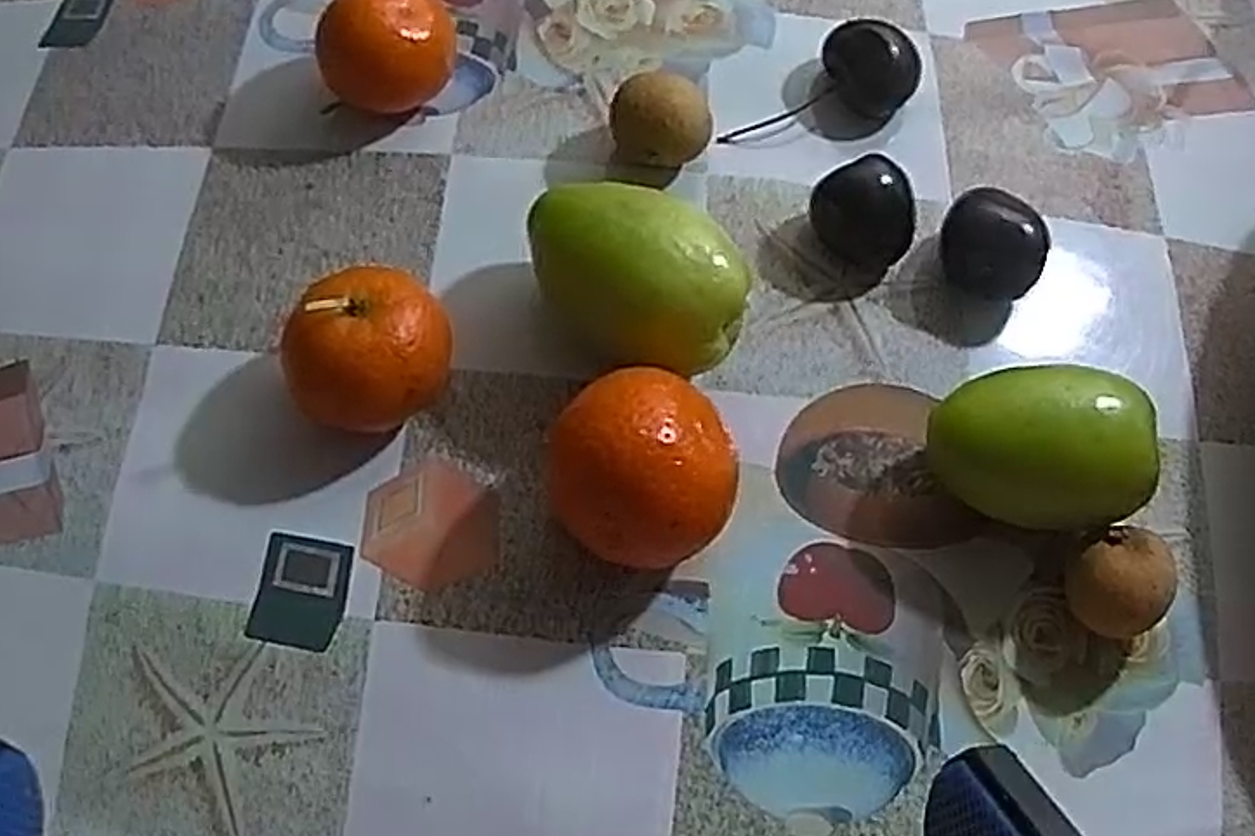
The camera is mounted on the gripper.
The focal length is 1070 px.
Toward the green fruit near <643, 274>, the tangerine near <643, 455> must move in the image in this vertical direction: up.
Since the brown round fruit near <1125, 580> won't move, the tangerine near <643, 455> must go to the right in the image to meet it.
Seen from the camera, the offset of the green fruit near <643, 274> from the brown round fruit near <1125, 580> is 0.104 m left, 0.064 m up and 0.021 m forward.
